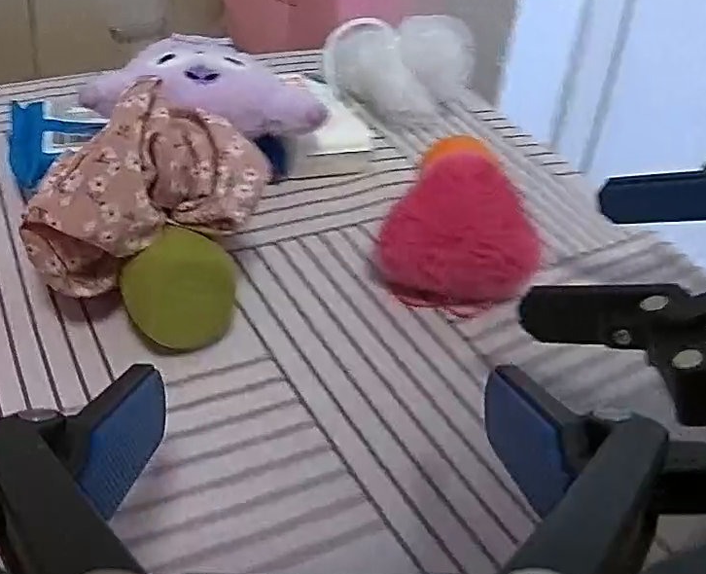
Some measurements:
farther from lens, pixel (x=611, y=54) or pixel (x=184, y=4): pixel (x=184, y=4)
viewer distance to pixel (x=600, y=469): 9.0 cm
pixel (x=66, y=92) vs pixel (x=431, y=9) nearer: pixel (x=66, y=92)
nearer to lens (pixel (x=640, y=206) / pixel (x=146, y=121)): pixel (x=146, y=121)
